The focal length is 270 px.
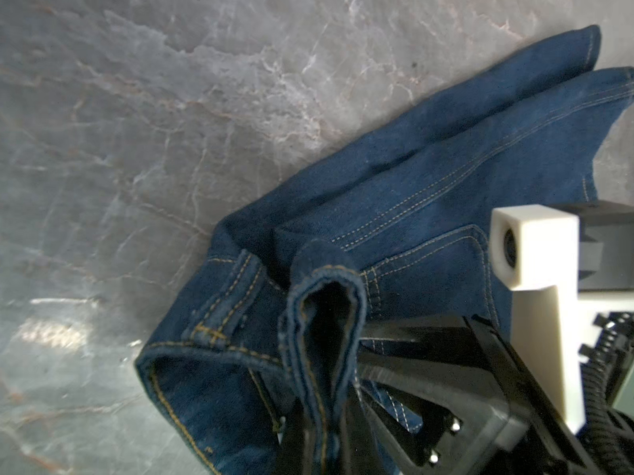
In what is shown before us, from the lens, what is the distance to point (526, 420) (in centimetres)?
9.3

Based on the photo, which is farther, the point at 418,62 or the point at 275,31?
the point at 418,62

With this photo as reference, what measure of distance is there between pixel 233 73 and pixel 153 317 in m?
0.112

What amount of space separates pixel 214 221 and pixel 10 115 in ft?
0.246

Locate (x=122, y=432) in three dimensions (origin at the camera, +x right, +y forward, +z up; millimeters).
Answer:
(-90, 126, -85)

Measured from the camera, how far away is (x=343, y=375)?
0.268 feet

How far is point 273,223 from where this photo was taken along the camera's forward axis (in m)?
0.139

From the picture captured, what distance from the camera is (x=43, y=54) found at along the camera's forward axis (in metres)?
0.098

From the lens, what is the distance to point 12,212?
0.100 metres

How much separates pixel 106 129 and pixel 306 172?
0.086m

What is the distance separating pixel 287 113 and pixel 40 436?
171 mm

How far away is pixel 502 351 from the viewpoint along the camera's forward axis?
0.406ft

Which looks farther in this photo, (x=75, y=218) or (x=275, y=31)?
(x=275, y=31)

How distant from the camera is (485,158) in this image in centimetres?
19.6

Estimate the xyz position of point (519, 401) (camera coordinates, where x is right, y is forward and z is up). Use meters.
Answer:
(0.076, 0.097, -0.058)

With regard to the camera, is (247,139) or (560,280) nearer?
(560,280)

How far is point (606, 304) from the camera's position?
98 mm
